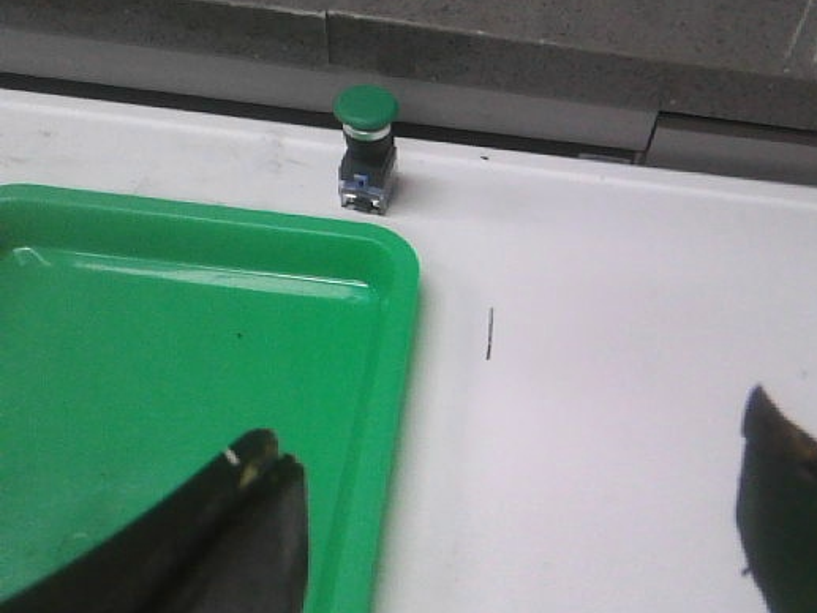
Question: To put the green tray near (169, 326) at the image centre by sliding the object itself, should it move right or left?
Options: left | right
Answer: right

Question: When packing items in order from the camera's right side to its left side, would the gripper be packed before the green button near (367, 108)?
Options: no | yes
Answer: yes

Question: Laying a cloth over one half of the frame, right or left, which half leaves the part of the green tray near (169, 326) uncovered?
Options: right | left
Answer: right

